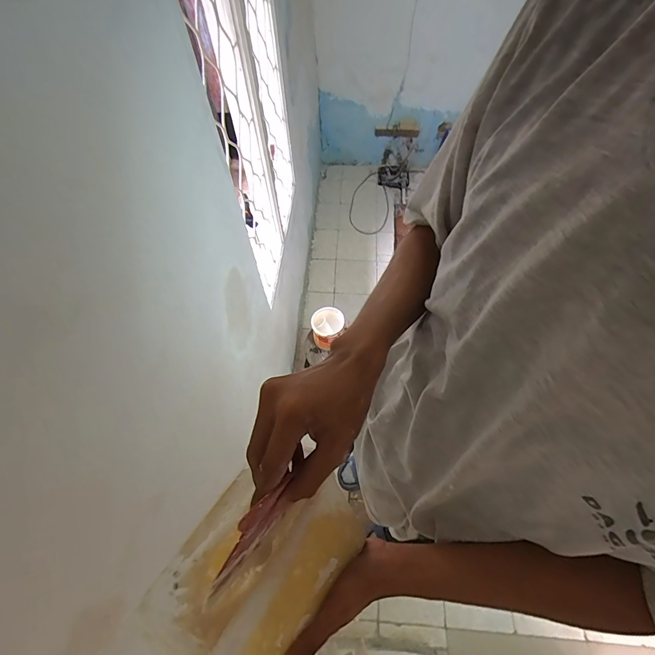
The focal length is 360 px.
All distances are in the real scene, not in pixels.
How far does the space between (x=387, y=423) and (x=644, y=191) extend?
328mm

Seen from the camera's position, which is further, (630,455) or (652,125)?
(630,455)

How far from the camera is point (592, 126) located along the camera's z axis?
0.175 meters

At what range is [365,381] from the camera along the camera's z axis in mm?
297

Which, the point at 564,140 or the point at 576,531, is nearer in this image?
the point at 564,140

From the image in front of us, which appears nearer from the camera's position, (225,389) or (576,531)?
(576,531)

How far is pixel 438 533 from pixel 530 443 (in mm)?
228

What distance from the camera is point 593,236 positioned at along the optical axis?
171 mm

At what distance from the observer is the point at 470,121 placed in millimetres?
266

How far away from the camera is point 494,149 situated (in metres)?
0.243

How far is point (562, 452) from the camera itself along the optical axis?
21.8cm

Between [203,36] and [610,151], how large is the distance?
3.498 feet

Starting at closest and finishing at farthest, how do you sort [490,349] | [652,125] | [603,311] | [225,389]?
[652,125], [603,311], [490,349], [225,389]

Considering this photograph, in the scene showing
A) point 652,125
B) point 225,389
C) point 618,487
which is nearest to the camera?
point 652,125

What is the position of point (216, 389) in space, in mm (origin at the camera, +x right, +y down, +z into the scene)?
(-356, 198, 1139)

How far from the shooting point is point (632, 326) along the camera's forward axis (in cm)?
16.5

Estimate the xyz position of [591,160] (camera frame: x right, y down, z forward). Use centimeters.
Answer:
(12.8, -8.1, 17.3)

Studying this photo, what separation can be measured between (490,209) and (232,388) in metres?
1.070

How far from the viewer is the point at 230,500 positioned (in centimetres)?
37.9

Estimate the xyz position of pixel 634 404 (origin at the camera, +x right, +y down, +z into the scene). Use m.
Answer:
(0.152, 0.038, 0.177)

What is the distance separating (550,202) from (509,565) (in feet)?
1.163

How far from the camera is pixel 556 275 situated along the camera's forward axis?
192 millimetres

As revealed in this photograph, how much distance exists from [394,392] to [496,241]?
9.21 inches
